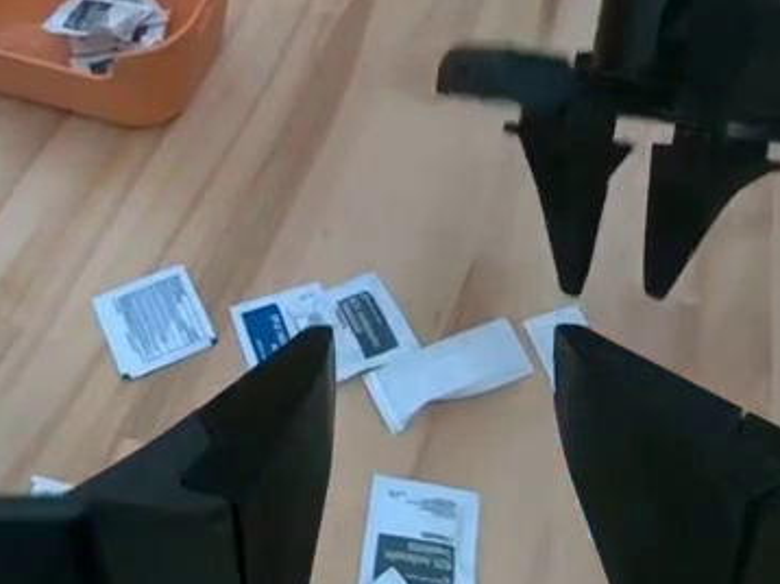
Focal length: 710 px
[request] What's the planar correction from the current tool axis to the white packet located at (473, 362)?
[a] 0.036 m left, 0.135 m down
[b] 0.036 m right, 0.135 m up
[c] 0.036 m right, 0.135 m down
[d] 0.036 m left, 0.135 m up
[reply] c
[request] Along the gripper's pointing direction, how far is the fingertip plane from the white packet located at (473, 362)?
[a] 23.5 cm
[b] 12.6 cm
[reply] a
